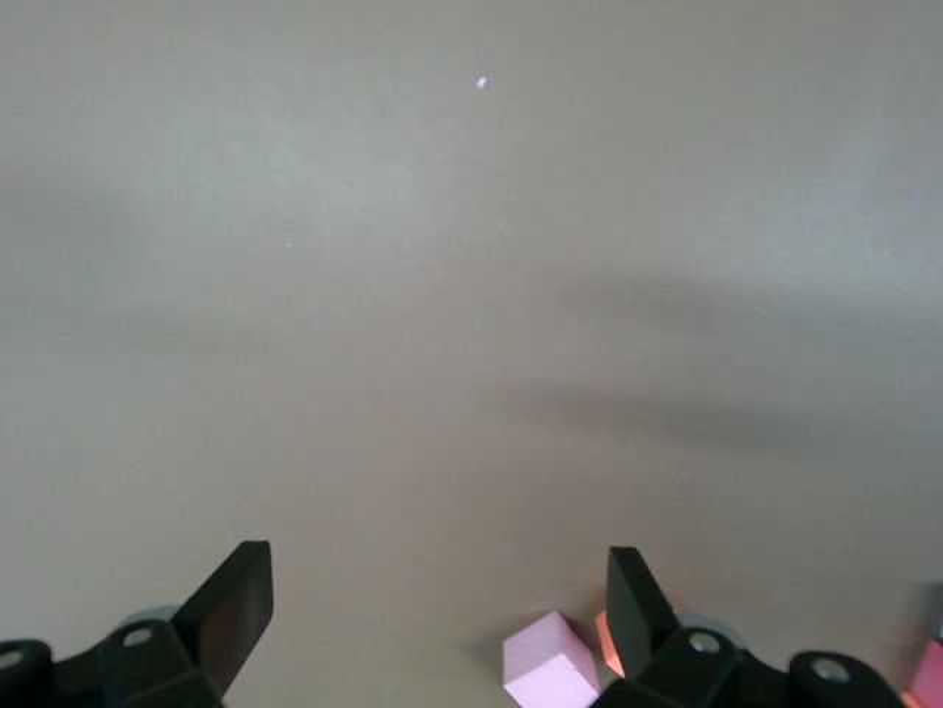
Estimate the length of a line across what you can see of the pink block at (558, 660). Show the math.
Actual size ≈ 8.3 cm
Endpoints: (504, 660), (593, 660)
Size in the image = 593 - 504 = 89 px
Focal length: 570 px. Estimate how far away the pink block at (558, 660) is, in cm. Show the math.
Depth = focal length · actual size / size in the image = 570 · 8.3 / 89 = 53.2 cm
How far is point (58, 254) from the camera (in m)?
0.499
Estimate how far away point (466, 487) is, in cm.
52.7
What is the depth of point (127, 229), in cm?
49.1
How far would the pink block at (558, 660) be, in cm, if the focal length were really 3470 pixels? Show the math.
Depth = focal length · actual size / size in the image = 3470 · 8.3 / 89 = 323.6 cm
